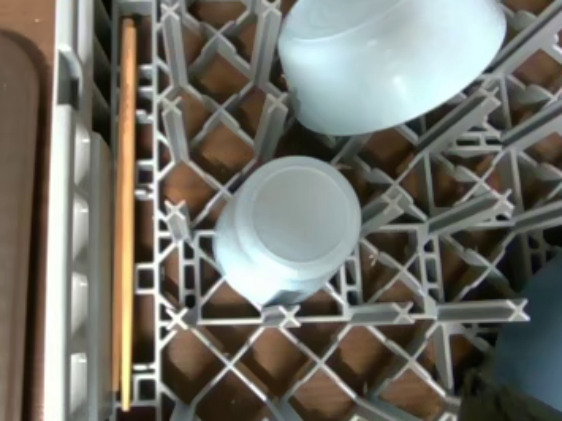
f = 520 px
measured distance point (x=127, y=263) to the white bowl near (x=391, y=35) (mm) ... 187
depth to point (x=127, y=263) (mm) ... 298
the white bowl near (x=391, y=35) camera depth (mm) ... 250
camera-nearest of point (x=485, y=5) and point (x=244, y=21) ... point (x=485, y=5)
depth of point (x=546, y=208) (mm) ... 313
